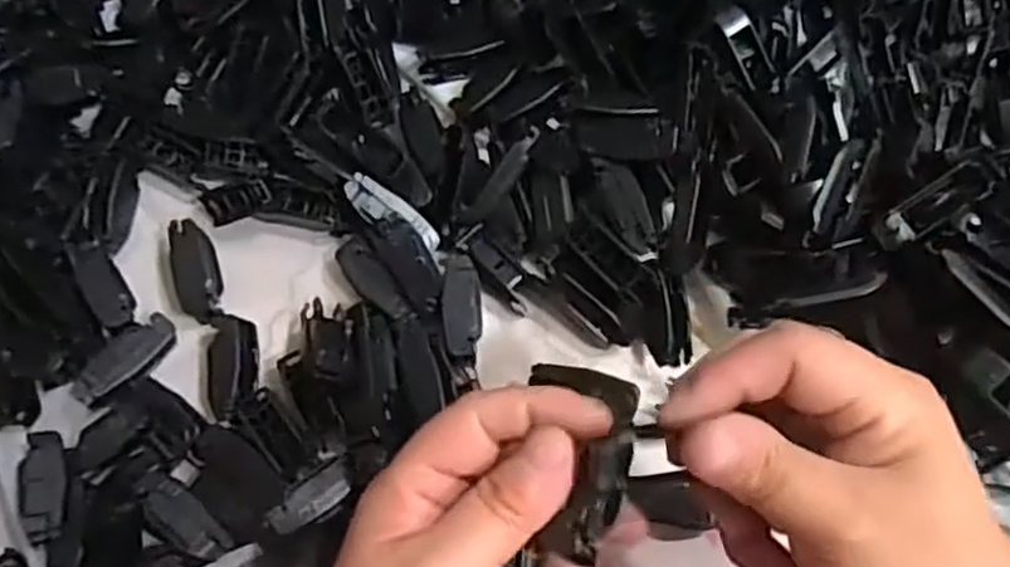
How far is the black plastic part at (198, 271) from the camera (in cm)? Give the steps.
Edges: (186, 218), (204, 324)
Real span ≈ 5.1 cm
Span in pixels = √((204 - 186)² + (324 - 218)²) = 108 px
Focal length ≈ 840 px
Distance from the camera = focal length × real span / span in pixels = 840 × 5.1 / 108 = 39.7 cm
